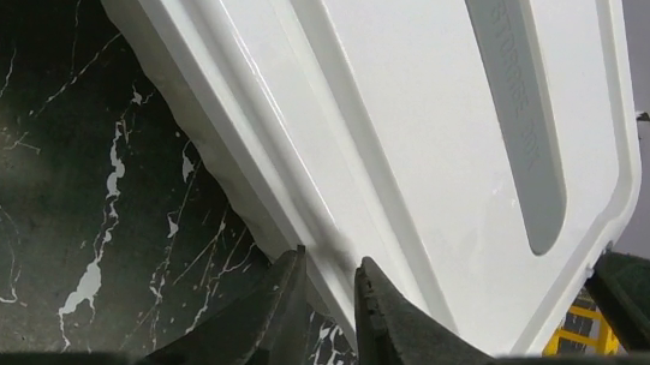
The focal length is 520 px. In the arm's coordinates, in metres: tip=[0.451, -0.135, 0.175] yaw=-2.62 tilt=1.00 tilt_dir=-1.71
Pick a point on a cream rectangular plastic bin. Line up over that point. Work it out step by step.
Cream rectangular plastic bin: pixel (399, 59)
Where the gripper would land: (327, 263)
Error right in the image ~ 0.019 m
Error up in the image ~ 0.057 m
Image right, in the arm's axes = (cos(yaw), sin(yaw)) = (cos(-2.62), sin(-2.62)) = (-0.867, -0.498)
Image up, in the arm's axes = (-sin(yaw), cos(yaw)) = (0.498, -0.867)
Move = error right * image right + error up * image up = 0.019 * (-0.867, -0.498) + 0.057 * (0.498, -0.867) = (0.012, -0.059) m
New position = tip + move = (0.451, -0.135) + (0.012, -0.059) = (0.463, -0.194) m
Length of the move = sqrt(0.012**2 + (-0.059)**2) = 0.060 m
Already lined up (within 0.02 m)? 0.060 >= 0.02, so no
